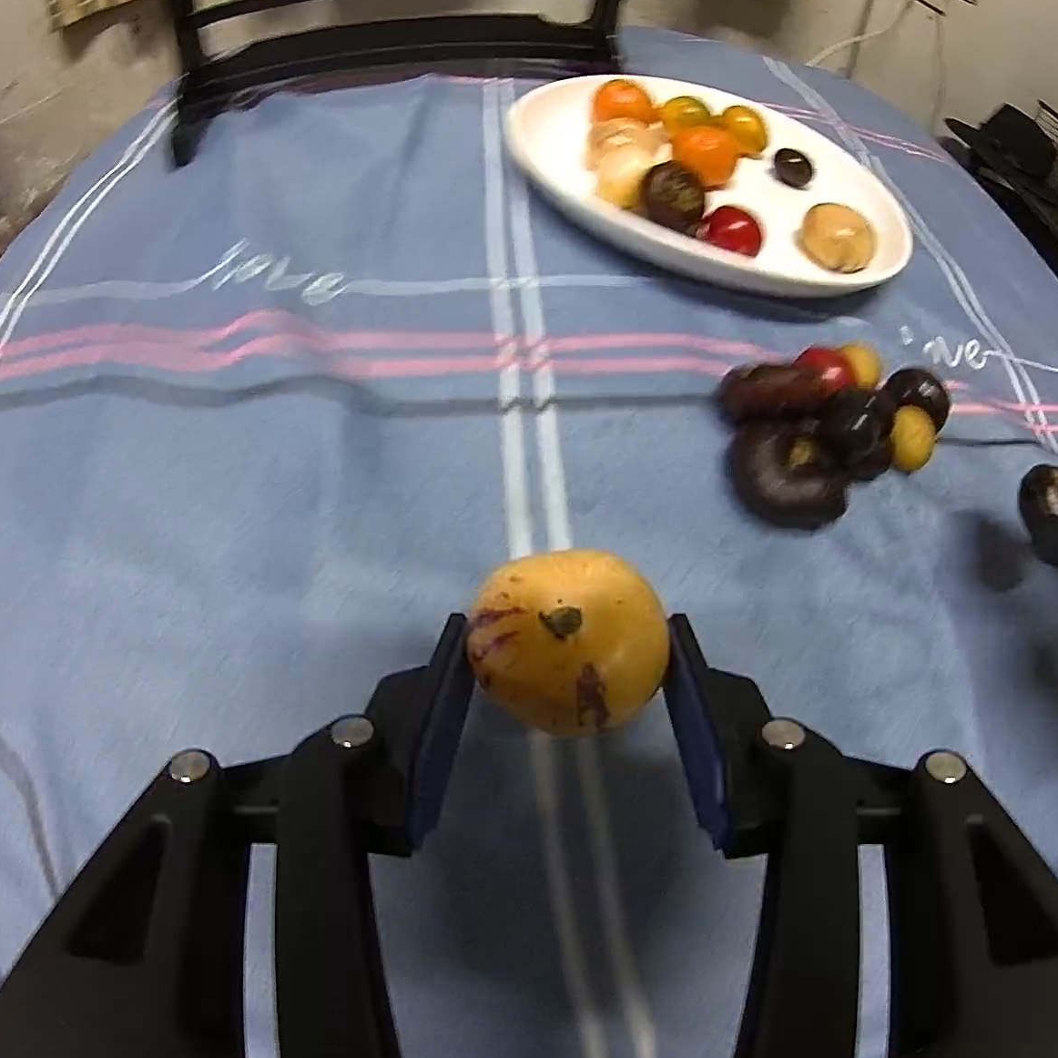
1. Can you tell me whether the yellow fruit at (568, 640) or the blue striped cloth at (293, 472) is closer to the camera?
yellow fruit
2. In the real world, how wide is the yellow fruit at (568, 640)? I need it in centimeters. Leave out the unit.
3.9
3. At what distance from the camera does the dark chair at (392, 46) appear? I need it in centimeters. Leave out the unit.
32.9
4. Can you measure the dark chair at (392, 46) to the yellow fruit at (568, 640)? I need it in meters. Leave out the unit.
0.462
